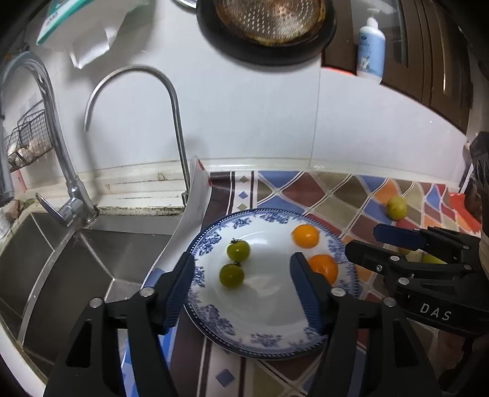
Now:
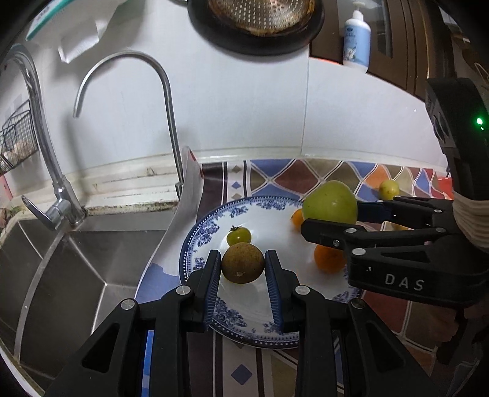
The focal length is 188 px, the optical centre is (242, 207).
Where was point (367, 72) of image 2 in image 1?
[381, 83]
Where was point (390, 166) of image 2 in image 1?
[401, 181]
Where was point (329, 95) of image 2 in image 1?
[341, 107]
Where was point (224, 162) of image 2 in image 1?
[232, 172]
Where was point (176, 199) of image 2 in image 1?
[183, 206]
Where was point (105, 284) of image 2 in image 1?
[113, 279]
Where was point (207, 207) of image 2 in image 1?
[213, 216]
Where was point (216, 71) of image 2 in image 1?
[226, 81]
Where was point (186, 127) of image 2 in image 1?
[196, 135]
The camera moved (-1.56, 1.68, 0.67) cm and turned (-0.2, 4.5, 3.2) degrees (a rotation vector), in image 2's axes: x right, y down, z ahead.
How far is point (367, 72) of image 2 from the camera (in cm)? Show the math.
Same point in image 1: (381, 83)
Lens distortion: too large to triangulate
Depth ≈ 28.9 cm
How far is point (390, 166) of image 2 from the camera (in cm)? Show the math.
Same point in image 1: (401, 181)
Lens distortion: too large to triangulate
Depth ≈ 34.9 cm
